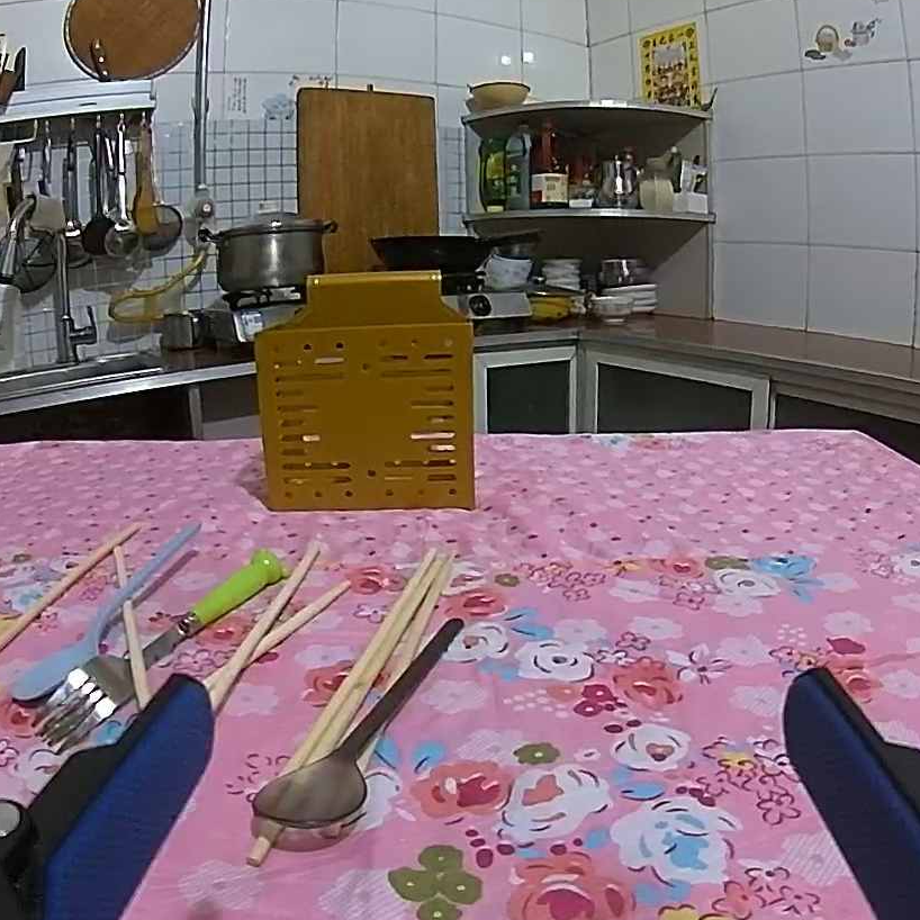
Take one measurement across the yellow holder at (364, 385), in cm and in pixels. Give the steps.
Physical size ~ 15.0 cm
Edge pixels: (258, 391), (473, 389)
Size in pixels = sqrt((473 - 258)**2 + (391 - 389)**2) = 215 px
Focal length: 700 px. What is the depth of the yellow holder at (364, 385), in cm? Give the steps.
Distance = focal length * physical size / size in pixels = 700 * 15.0 / 215 = 48.8 cm
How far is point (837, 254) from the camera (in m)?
1.591
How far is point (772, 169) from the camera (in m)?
1.690
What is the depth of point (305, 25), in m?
1.603
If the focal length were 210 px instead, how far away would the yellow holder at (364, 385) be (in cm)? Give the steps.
Distance = focal length * physical size / size in pixels = 210 * 15.0 / 215 = 14.7 cm
